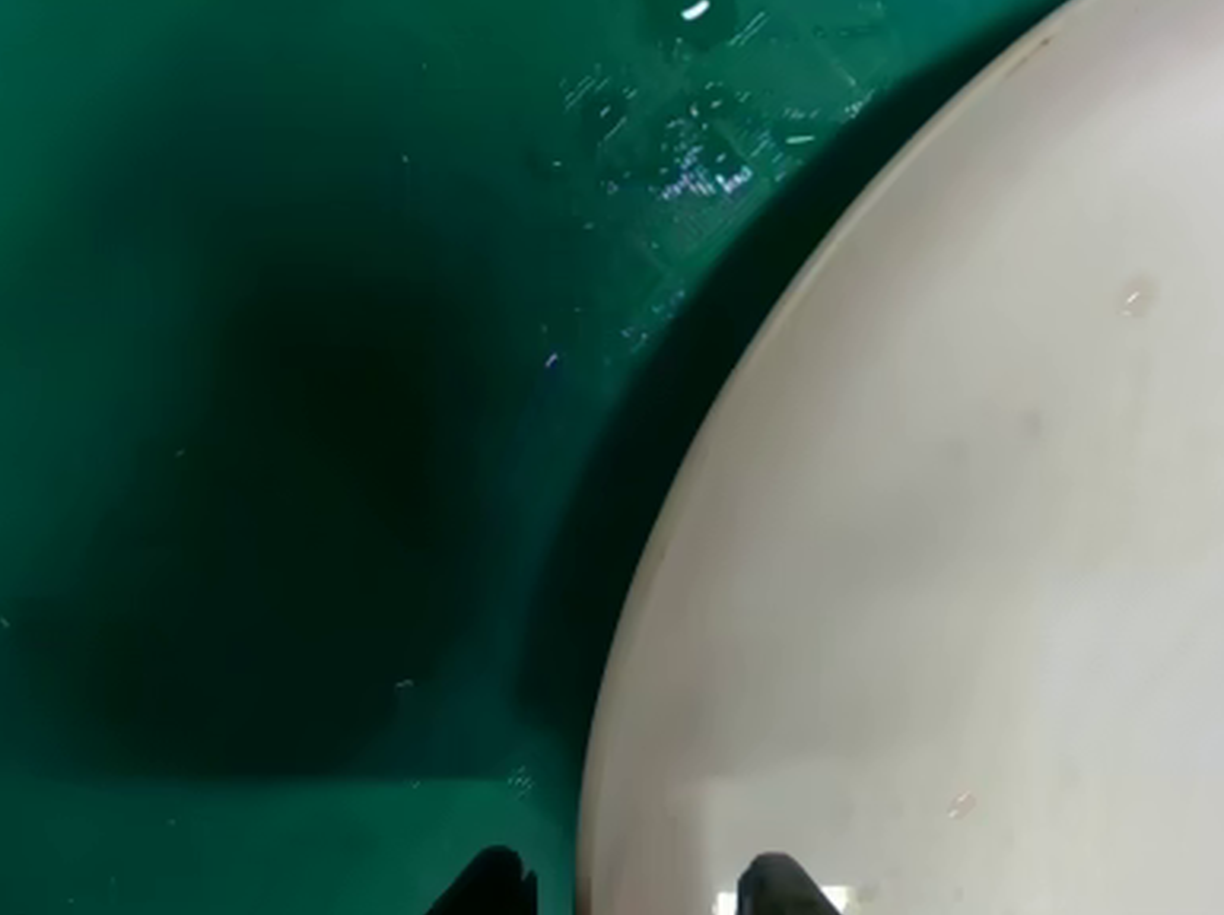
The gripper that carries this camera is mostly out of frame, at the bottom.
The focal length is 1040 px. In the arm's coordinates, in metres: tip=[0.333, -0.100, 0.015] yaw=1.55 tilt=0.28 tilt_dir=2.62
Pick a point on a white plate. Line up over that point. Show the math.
White plate: pixel (1130, 592)
Going straight down, the gripper lands at: (618, 854)
Error right in the picture ≈ 0.055 m
Error up in the picture ≈ 0.024 m
Picture right, in the arm's axes = (cos(yaw), sin(yaw)) = (cos(1.55), sin(1.55)) = (0.021, 1.000)
Picture up, in the arm's axes = (-sin(yaw), cos(yaw)) = (-1.000, 0.021)
Move = error right × picture right + error up × picture up = 0.055 × (0.021, 1.000) + 0.024 × (-1.000, 0.021) = (-0.023, 0.056) m
New position = tip + move = (0.333, -0.100) + (-0.023, 0.056) = (0.310, -0.044) m
Length of the move = √((-0.023)² + 0.056²) = 0.061 m
Already lined up (within 0.02 m)? 0.061 ≥ 0.02, so no
